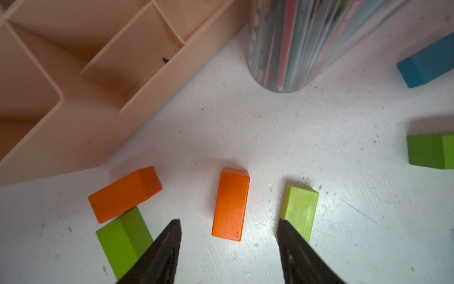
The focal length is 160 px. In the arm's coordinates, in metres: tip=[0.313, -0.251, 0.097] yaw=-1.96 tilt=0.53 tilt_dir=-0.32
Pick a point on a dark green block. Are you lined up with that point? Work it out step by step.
Dark green block: at (125, 238)
Spot straight below the gripper: (229, 199)
Offset right in the image ~ -0.105 m
Offset up in the image ~ -0.039 m
Image right, in the arm's axes = (cos(yaw), sin(yaw)) = (cos(-1.96), sin(-1.96)) = (-0.379, -0.925)
Image up, in the arm's axes = (-sin(yaw), cos(yaw)) = (0.925, -0.379)
Move = offset right * image right + offset up * image up = -0.105 * (-0.379, -0.925) + (-0.039) * (0.925, -0.379) = (0.004, 0.112) m
Target = tip + move = (0.313, -0.251) + (0.004, 0.112) = (0.317, -0.139) m
Distance to move = sqrt(0.004**2 + 0.112**2) = 0.112 m
Lined up (within 0.02 m)? 0.112 >= 0.02, so no
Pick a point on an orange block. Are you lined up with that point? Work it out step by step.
Orange block: at (134, 188)
Spot straight below the gripper: (229, 199)
Offset right in the image ~ -0.096 m
Offset up in the image ~ 0.007 m
Image right, in the arm's axes = (cos(yaw), sin(yaw)) = (cos(-1.96), sin(-1.96)) = (-0.379, -0.925)
Image up, in the arm's axes = (-sin(yaw), cos(yaw)) = (0.925, -0.379)
Move = offset right * image right + offset up * image up = -0.096 * (-0.379, -0.925) + 0.007 * (0.925, -0.379) = (0.043, 0.086) m
Target = tip + move = (0.313, -0.251) + (0.043, 0.086) = (0.356, -0.165) m
Distance to move = sqrt(0.043**2 + 0.086**2) = 0.096 m
Lined up (within 0.02 m)? 0.096 >= 0.02, so no
